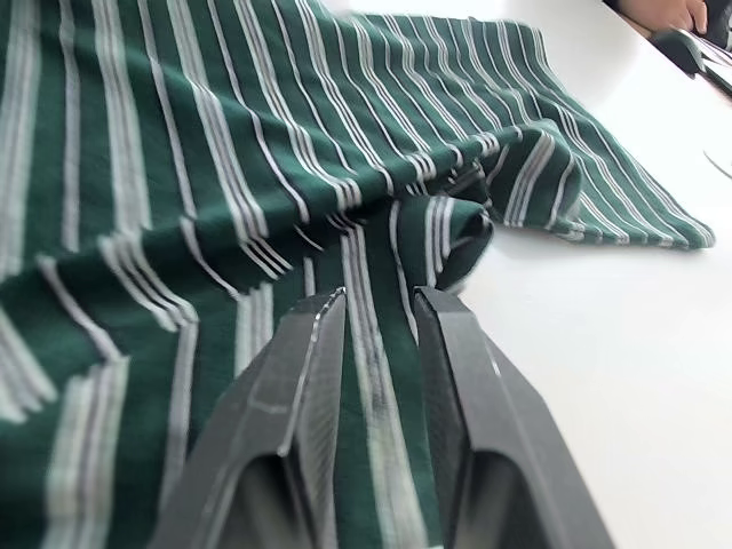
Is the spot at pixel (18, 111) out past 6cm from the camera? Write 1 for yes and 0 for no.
1
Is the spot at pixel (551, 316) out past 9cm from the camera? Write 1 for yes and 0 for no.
1
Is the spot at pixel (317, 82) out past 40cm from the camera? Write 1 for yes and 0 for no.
0
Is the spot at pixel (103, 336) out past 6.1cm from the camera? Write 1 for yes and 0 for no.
1
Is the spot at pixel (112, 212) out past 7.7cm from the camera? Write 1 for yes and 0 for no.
1
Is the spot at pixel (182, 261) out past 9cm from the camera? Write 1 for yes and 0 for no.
1
